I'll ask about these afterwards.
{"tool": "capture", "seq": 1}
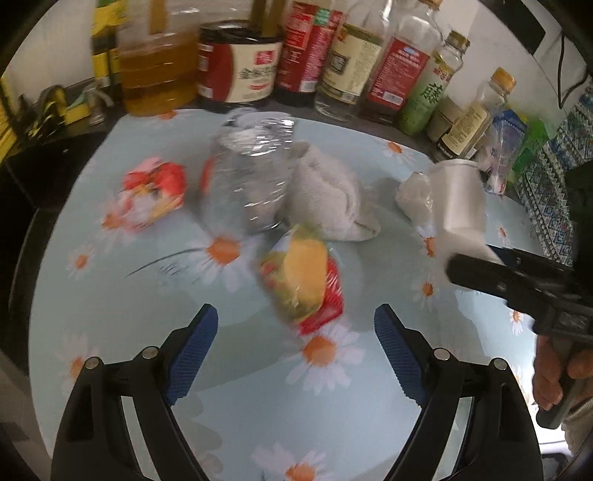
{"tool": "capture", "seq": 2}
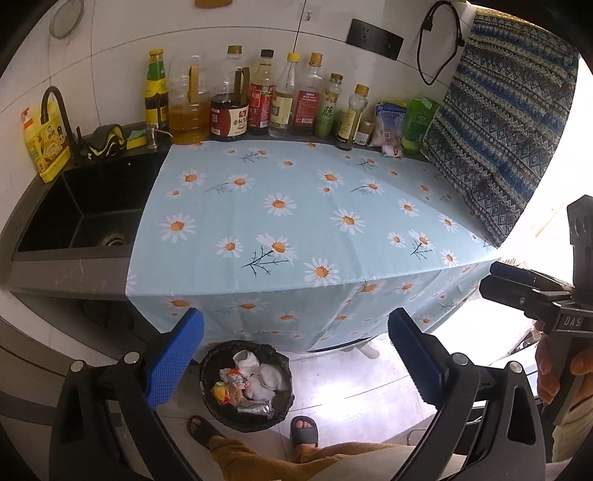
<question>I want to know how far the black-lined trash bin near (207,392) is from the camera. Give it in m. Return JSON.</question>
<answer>{"result_m": 0.477}</answer>
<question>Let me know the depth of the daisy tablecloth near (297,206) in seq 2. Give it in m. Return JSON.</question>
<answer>{"result_m": 0.418}</answer>
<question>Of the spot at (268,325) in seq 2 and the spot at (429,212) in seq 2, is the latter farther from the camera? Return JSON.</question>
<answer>{"result": true}</answer>
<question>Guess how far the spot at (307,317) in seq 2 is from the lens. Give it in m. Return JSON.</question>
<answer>{"result_m": 0.429}</answer>
